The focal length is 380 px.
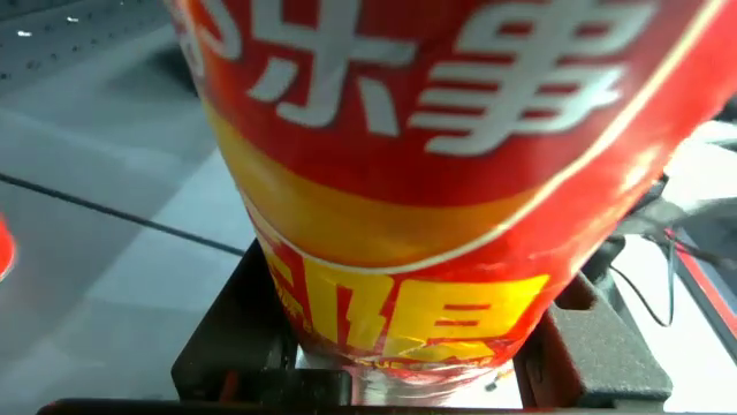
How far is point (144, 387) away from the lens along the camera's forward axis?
0.579 feet

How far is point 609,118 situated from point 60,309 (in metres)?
0.25

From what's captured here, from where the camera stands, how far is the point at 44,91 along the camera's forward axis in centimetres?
32.0

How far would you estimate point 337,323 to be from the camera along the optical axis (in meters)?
0.07

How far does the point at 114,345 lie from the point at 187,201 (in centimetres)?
11.5

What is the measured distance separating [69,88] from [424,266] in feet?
1.35

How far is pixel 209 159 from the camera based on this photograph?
0.32m

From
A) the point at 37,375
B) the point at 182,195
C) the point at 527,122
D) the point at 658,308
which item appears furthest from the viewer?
the point at 658,308

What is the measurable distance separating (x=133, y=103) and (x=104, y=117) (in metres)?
0.03

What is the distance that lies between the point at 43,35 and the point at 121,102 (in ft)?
0.27

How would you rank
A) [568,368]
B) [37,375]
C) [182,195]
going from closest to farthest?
1. [568,368]
2. [37,375]
3. [182,195]

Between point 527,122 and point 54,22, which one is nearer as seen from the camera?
point 527,122

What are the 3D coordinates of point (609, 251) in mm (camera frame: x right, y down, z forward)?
(285, 50, 444)

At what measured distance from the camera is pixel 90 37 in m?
0.37

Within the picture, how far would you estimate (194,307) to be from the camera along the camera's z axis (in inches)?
8.43

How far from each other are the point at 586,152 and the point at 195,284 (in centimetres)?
23.2

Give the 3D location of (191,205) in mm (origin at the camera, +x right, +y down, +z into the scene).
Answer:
(-130, -3, 272)

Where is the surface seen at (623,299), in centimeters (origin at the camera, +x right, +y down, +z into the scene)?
(32.7, 11.6, 48.1)

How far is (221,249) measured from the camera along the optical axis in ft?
0.82

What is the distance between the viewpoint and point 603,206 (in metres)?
0.05

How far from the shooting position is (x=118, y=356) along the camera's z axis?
7.22 inches

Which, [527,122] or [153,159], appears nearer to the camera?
[527,122]

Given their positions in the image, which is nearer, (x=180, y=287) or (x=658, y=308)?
(x=180, y=287)
